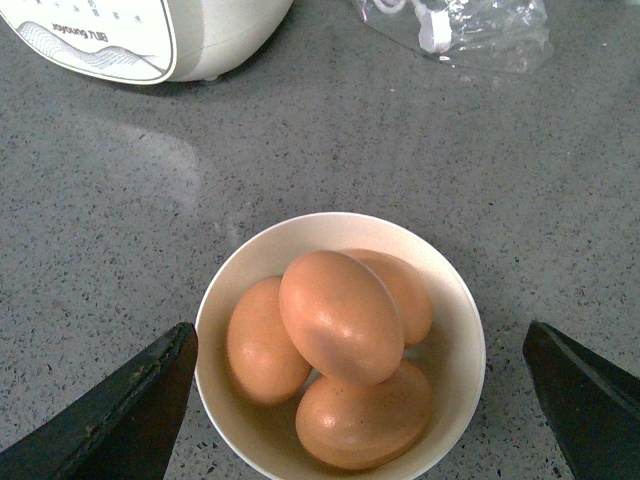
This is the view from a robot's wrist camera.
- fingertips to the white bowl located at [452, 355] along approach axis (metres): 0.047
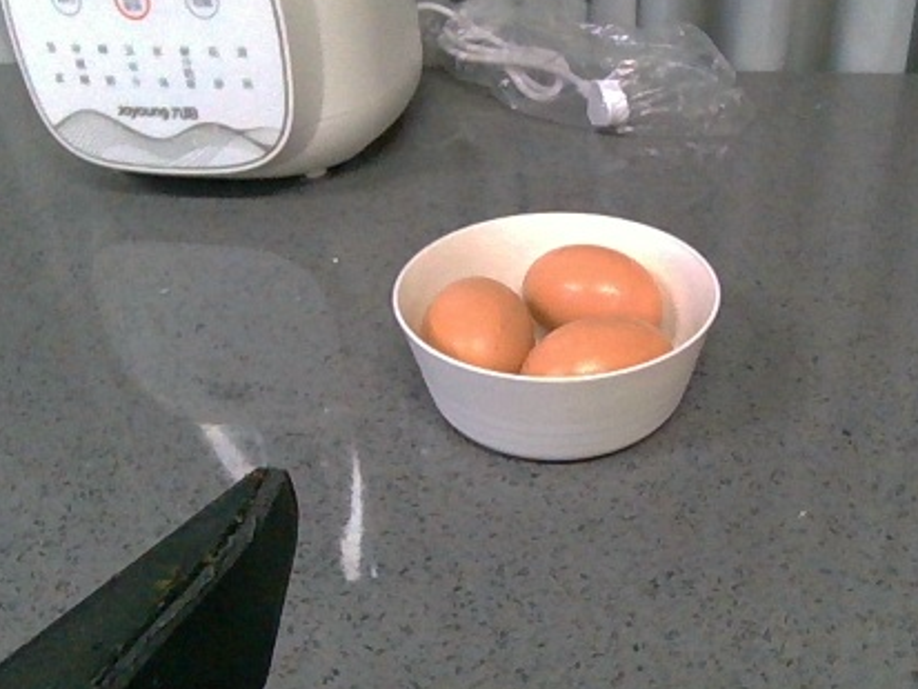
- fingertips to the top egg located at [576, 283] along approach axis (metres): 0.228
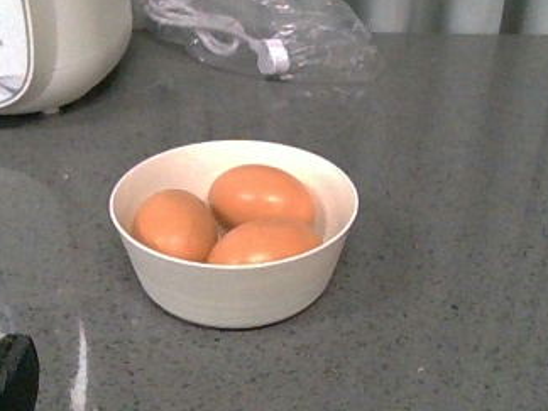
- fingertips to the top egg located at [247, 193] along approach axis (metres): 0.228
